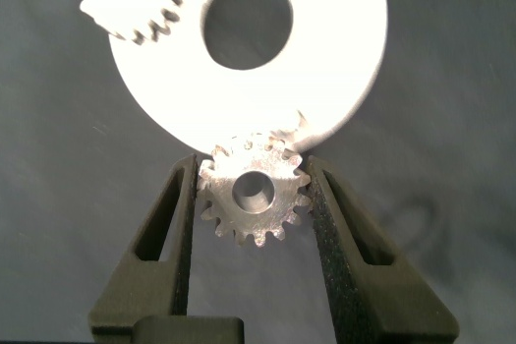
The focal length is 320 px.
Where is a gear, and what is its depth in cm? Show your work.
Position in the image: (247, 202)
Endpoints: (251, 235), (256, 133)
Size in the image = √((256 - 251)² + (235 - 133)²) = 102 px
Physical size ≈ 3.6 cm
Distance from the camera = focal length · physical size / size in the image = 320 · 3.6 / 102 = 11.3 cm
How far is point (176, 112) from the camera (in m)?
0.17
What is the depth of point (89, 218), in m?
0.19
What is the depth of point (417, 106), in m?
0.18
